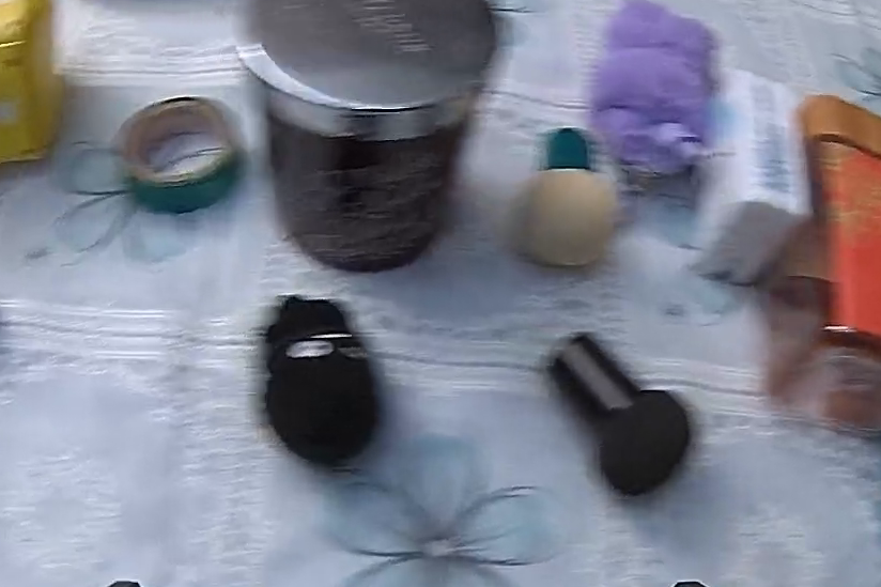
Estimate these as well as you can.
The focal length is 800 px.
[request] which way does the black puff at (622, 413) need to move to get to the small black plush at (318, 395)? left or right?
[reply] left
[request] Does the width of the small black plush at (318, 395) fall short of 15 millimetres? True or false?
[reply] false
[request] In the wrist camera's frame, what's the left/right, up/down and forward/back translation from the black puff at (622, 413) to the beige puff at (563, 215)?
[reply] left 13 millimetres, up 71 millimetres and forward 29 millimetres
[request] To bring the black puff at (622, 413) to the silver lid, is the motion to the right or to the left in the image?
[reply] left
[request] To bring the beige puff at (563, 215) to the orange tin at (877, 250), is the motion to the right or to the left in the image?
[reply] right
